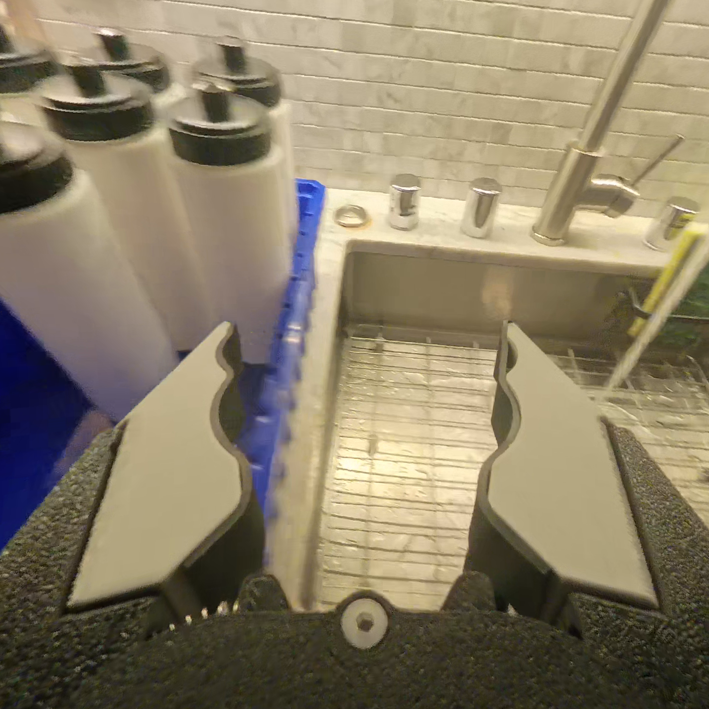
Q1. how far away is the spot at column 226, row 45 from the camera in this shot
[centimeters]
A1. 29.1 cm.

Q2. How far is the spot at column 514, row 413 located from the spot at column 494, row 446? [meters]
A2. 0.487 m.

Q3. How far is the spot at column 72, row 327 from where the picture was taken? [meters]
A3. 0.260 m.

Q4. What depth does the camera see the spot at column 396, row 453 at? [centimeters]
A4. 52.6 cm.

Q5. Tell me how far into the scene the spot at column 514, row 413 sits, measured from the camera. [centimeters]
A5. 9.3 cm.

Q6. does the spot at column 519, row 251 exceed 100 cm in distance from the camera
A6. No.

